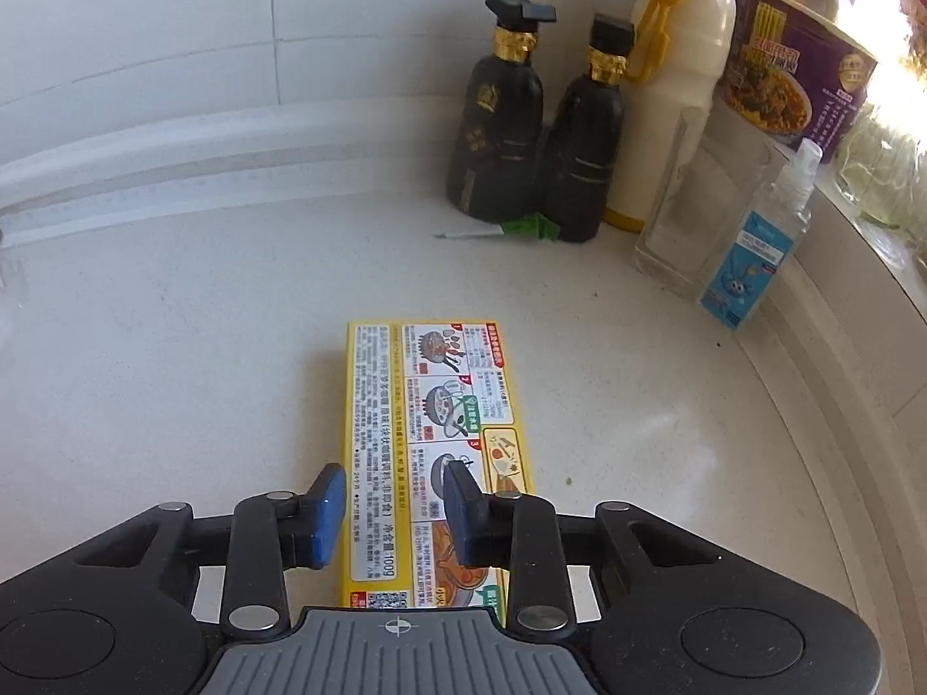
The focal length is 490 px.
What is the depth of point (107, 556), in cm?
7.1
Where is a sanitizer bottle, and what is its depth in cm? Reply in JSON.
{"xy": [749, 256], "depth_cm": 23.7}
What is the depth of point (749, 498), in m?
0.206
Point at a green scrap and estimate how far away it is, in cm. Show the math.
Position in the image: (524, 225)
Endpoints: (506, 221), (559, 228)
Apparent span = sqrt((559 - 506)**2 + (228 - 221)**2) = 53 px
True span ~ 3.7 cm
Depth = focal length * true span / apparent span = 490 * 3.7 / 53 = 34.2 cm
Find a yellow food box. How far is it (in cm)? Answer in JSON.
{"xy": [433, 400], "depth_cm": 18.2}
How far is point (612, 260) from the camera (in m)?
0.314
